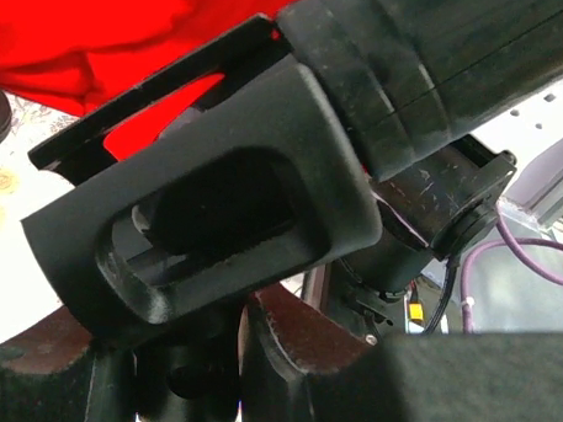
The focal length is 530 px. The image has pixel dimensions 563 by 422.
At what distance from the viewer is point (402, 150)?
0.288 ft

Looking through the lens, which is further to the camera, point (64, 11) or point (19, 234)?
point (64, 11)

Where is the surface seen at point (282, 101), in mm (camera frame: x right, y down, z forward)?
(0, -15, 73)

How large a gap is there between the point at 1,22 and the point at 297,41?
431mm

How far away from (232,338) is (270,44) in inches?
2.20

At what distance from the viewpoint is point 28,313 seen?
0.987ft

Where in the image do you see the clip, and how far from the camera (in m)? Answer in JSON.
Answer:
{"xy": [205, 229], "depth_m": 0.083}

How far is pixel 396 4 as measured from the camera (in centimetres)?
8.1

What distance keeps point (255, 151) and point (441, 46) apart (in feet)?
0.11

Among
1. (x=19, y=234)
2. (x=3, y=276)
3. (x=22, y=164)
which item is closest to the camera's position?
(x=3, y=276)

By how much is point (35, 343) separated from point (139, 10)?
0.46 m

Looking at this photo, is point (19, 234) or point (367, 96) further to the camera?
point (19, 234)

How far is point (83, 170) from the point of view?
9.3cm

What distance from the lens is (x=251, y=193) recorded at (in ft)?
0.26

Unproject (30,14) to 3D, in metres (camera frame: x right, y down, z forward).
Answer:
(-0.217, -0.171, 0.423)

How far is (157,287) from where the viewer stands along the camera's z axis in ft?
0.27

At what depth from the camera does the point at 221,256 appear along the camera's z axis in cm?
8.5

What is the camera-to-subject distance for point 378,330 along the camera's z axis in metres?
0.43
